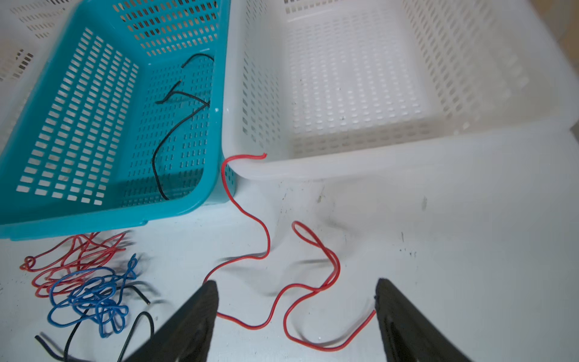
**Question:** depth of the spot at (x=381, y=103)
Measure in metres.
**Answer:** 0.281 metres

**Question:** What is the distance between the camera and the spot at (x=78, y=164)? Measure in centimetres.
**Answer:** 28.2 centimetres

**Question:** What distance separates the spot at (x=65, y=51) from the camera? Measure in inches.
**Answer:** 11.4 inches

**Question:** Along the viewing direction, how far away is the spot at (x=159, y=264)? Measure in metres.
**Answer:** 0.267 metres

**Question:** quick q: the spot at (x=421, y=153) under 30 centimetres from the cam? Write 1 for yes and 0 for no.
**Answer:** 1

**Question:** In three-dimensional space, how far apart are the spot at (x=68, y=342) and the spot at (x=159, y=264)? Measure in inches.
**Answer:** 5.2 inches

